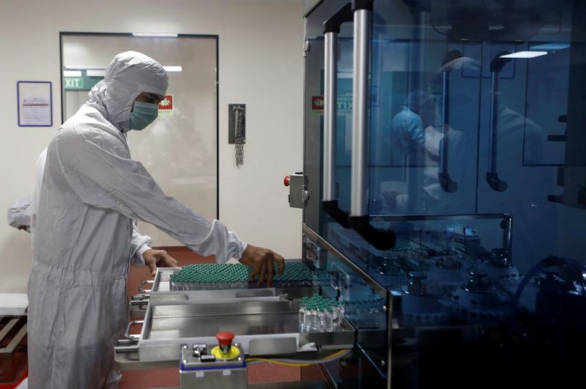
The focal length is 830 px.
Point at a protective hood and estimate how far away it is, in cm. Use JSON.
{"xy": [127, 86], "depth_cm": 265.3}
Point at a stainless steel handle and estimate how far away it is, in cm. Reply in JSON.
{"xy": [360, 111], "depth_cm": 190.5}
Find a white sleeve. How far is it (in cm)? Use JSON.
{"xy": [137, 194], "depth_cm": 241.9}
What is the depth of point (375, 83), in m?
2.199
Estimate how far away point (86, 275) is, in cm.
255.4
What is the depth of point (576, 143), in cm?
183.1
